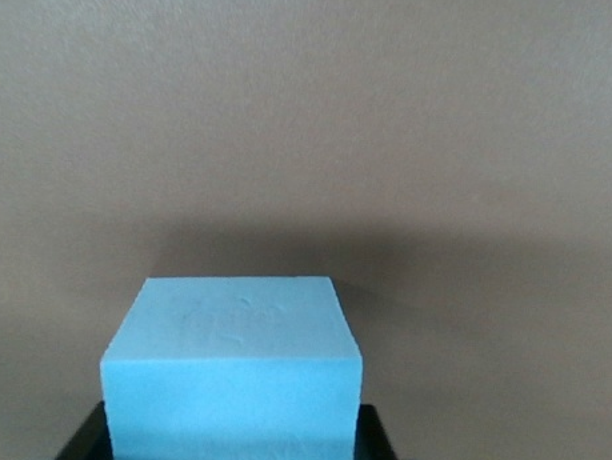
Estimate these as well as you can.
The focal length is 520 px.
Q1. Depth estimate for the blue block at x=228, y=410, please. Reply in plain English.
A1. 12.3 centimetres or so.

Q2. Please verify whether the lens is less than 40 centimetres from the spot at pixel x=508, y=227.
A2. Yes.

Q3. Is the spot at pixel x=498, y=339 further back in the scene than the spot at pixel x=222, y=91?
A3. Yes.

